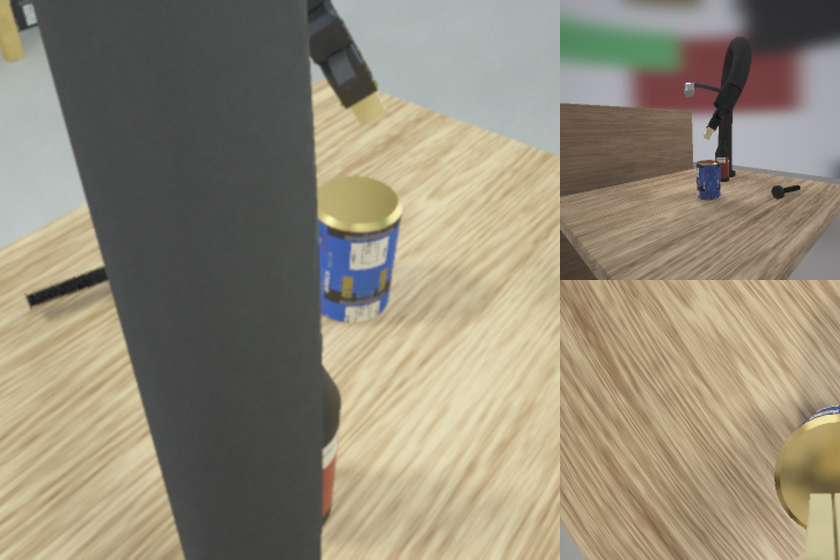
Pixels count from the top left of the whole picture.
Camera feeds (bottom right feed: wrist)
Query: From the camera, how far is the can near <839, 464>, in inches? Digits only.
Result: 7.6
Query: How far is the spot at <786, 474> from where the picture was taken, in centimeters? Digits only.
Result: 20.5
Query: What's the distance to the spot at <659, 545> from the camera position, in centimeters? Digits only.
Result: 37.0
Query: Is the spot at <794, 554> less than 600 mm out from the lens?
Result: Yes
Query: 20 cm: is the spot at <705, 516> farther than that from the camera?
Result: Yes
